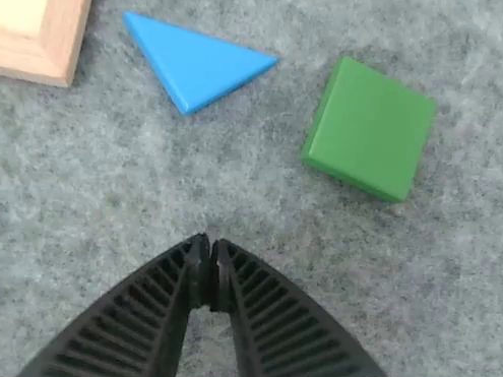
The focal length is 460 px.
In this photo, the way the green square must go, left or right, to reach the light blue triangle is left.
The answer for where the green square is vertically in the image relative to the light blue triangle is down.
